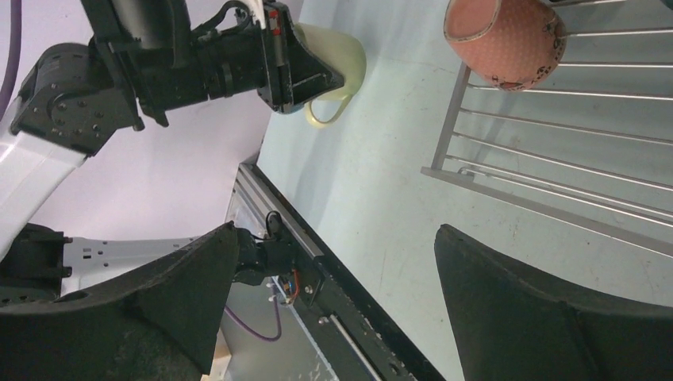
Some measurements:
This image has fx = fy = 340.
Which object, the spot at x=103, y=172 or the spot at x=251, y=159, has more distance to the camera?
The spot at x=251, y=159.

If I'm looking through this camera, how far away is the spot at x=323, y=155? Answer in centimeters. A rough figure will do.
59 cm.

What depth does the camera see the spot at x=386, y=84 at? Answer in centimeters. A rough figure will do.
48 cm.

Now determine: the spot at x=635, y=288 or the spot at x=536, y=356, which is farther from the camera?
The spot at x=635, y=288.

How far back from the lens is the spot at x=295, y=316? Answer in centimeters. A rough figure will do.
62 cm.

